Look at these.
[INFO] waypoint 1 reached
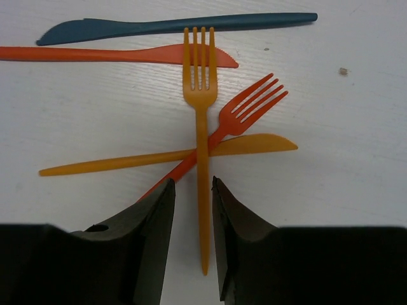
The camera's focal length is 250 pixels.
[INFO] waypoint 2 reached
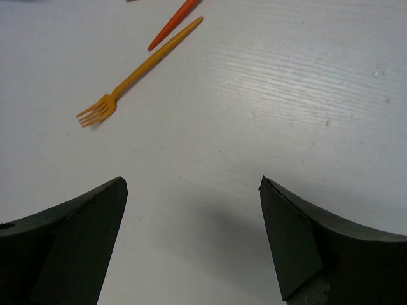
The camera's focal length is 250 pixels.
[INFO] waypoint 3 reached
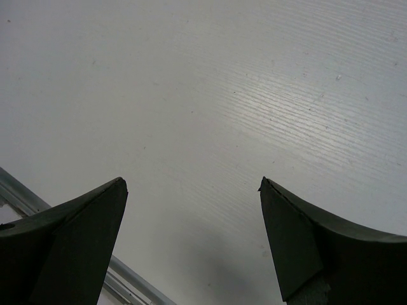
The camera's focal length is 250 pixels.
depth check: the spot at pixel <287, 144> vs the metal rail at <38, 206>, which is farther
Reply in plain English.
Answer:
The more distant is the metal rail at <38, 206>.
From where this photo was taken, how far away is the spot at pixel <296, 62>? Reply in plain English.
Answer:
The camera is 24.8 centimetres from the spot at pixel <296, 62>.
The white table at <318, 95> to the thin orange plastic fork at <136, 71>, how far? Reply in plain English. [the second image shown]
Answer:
Looks like 18.3 centimetres.
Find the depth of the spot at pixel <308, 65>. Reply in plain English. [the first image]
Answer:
About 17.0 centimetres.
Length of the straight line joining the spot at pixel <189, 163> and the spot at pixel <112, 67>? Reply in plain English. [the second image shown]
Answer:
The distance is about 14.2 centimetres.
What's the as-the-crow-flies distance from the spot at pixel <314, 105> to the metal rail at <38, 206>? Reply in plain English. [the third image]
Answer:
Straight line: 37.4 centimetres.
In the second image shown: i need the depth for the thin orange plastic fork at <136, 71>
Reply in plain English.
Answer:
Its depth is about 26.6 centimetres.
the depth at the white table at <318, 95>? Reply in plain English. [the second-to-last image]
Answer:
That's 21.6 centimetres.
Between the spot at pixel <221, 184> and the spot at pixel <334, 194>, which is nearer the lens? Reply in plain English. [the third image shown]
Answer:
It looks like the spot at pixel <334, 194> is nearer.
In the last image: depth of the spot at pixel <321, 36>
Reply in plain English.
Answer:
The camera is 24.3 centimetres from the spot at pixel <321, 36>.
